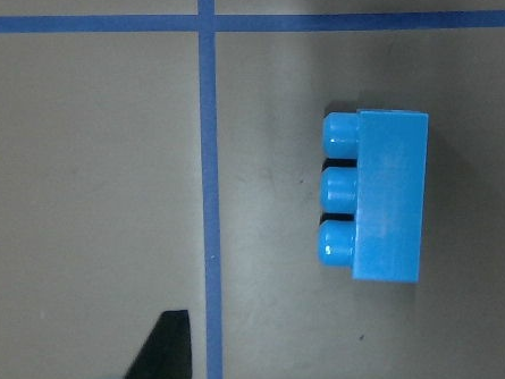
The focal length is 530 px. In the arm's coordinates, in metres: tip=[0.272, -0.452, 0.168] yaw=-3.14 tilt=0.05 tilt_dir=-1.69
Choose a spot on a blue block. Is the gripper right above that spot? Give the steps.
Blue block: at (380, 191)
Where the gripper would land: (336, 215)
Error right in the picture ≈ 0.024 m
Error up in the picture ≈ 0.016 m
Picture right, in the arm's axes = (cos(yaw), sin(yaw)) = (cos(-3.14), sin(-3.14)) = (-1.000, -0.002)
Picture up, in the arm's axes = (-sin(yaw), cos(yaw)) = (0.002, -1.000)
Move = error right × picture right + error up × picture up = 0.024 × (-1.000, -0.002) + 0.016 × (0.002, -1.000) = (-0.024, -0.016) m
Goal = tip + move = (0.272, -0.452) + (-0.024, -0.016) = (0.248, -0.468) m
Distance to move = √((-0.024)² + (-0.016)²) = 0.029 m
Lined up (within 0.02 m)? 0.029 ≥ 0.02, so no
